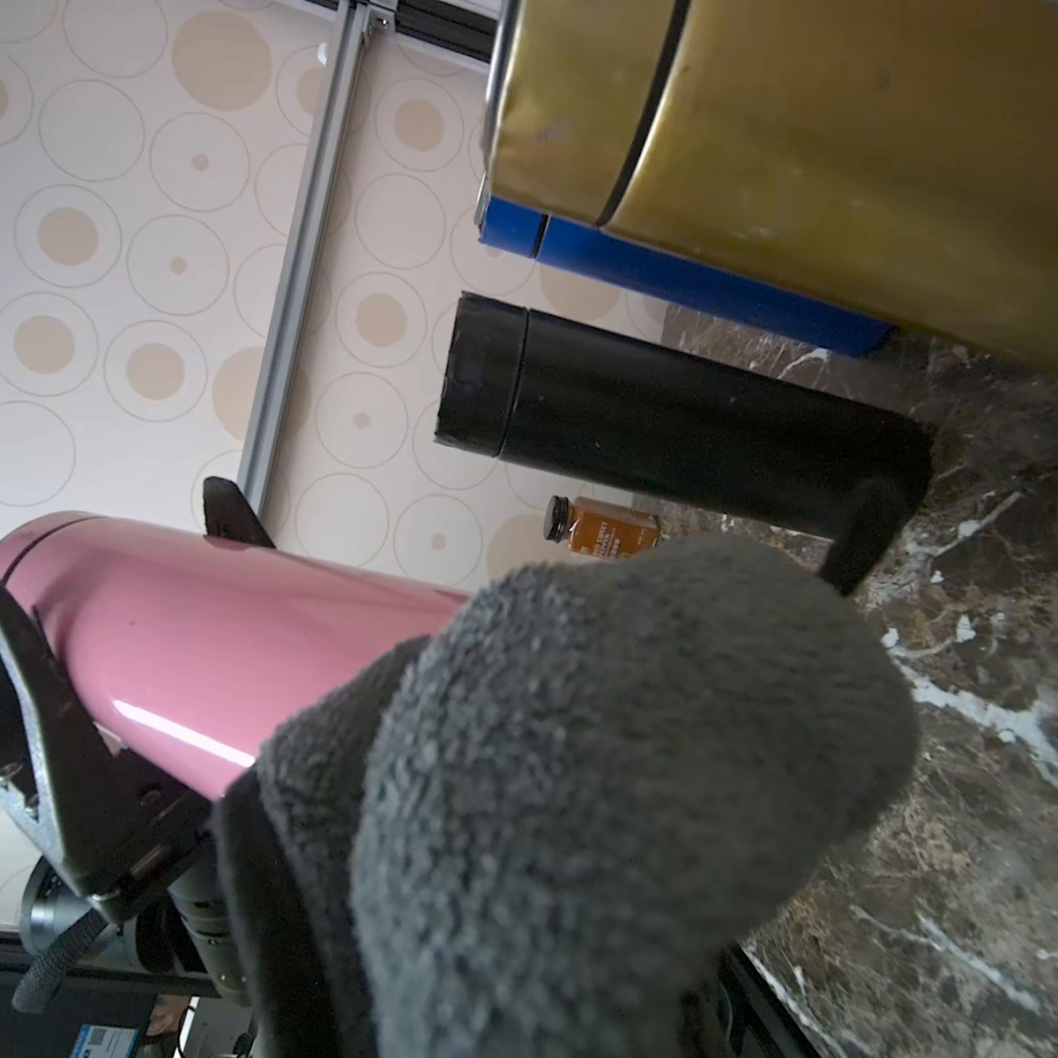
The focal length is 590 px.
the lid near column 483, row 365 - width (millimeters):
28
depth reading for the small amber bottle (millimeters):
564
